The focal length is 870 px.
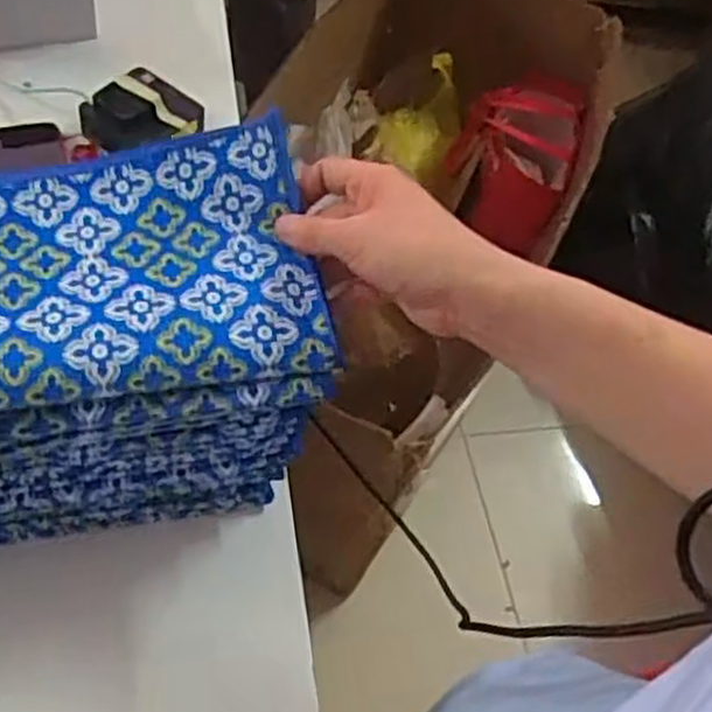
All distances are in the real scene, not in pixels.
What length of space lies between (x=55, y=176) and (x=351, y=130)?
0.851 metres

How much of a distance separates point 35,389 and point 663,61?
2226 millimetres

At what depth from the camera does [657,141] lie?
160.3 centimetres

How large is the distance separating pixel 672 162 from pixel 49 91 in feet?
4.053

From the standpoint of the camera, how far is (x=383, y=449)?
0.993 meters

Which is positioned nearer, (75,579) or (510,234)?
(75,579)

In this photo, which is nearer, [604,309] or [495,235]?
[604,309]

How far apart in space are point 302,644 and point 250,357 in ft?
0.625

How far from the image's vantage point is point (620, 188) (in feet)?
5.212

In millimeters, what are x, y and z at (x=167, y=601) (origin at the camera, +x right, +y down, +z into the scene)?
(-112, 144, 519)

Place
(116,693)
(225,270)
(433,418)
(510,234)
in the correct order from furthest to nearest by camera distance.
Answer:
1. (510,234)
2. (433,418)
3. (116,693)
4. (225,270)

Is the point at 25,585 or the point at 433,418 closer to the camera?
the point at 25,585

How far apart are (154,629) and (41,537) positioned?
8.5cm

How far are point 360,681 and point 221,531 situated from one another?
0.834m

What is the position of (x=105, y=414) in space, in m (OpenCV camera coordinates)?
(-0.117, 0.027, 0.399)

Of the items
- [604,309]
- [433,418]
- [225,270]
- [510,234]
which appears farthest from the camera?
[510,234]

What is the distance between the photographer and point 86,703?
1.577 ft

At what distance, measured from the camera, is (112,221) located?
0.446 meters

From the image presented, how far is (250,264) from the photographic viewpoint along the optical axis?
0.440m

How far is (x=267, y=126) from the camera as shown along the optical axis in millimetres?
449

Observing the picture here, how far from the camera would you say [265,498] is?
0.546 metres

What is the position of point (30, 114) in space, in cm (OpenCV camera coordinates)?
(-27.5, -20.4, 69.8)

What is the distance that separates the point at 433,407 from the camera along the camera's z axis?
3.579ft
